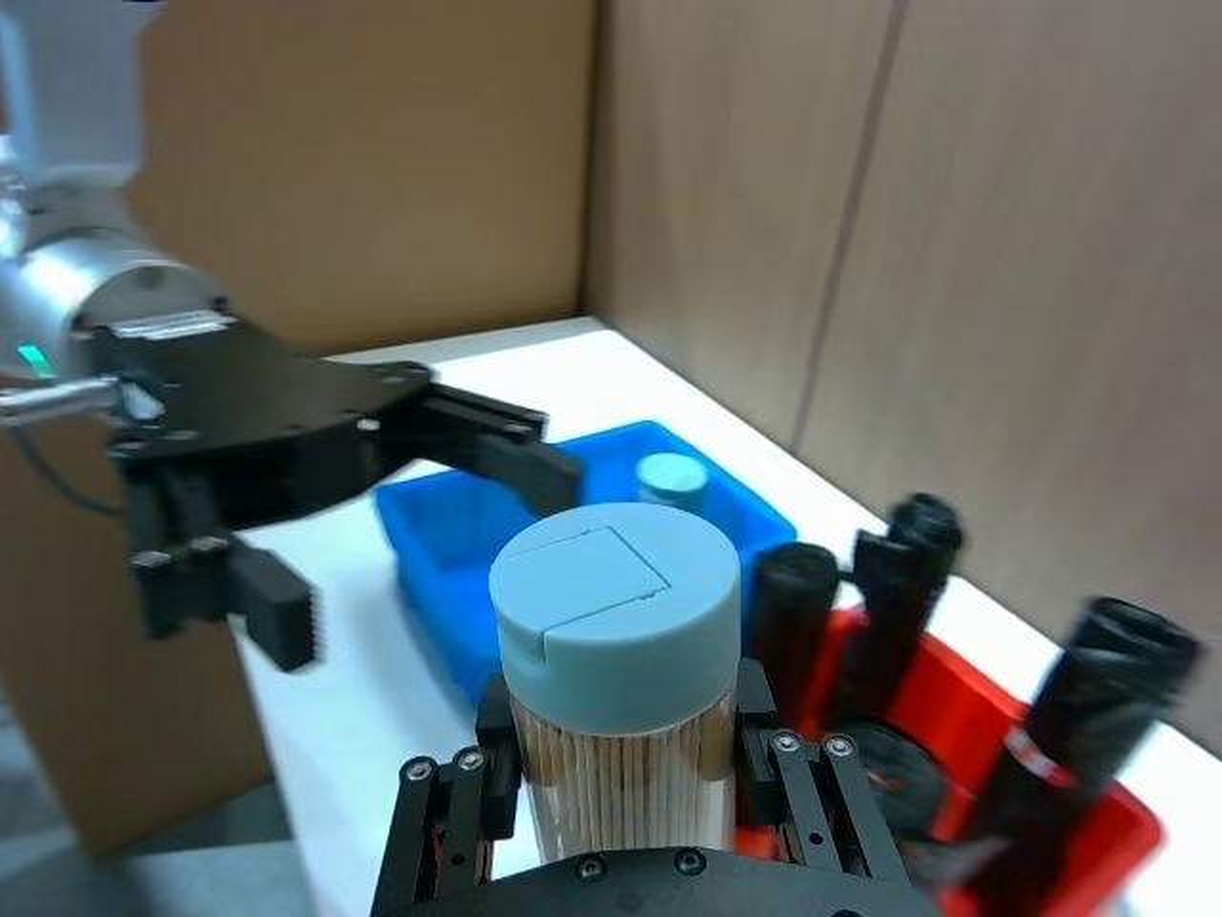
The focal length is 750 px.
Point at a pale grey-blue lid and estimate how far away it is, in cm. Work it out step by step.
Pixel: (617, 602)
Endpoints: (499, 626), (739, 612)
Apparent span = √((739 - 499)² + (626 - 612)²) = 240 px
Actual span ≈ 4.2 cm
Distance from the camera = focal length · actual span / apparent span = 750 · 4.2 / 240 = 13.1 cm
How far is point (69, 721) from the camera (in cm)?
82.1
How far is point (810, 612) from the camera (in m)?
0.32
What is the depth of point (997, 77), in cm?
48.1
